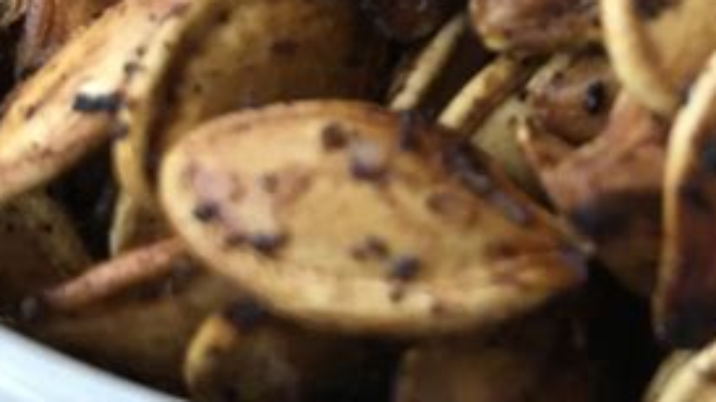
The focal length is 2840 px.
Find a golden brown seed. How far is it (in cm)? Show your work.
Pixel: (364, 217)
Endpoints: (165, 170), (578, 275)
Apparent size = sqrt((578 - 165)**2 + (275 - 170)**2) = 426 px
Actual size ~ 1.9 cm
Depth = focal length * actual size / apparent size = 2840 * 1.9 / 426 = 12.7 cm
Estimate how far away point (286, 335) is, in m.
0.13
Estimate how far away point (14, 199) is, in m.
0.14
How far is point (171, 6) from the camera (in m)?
0.14
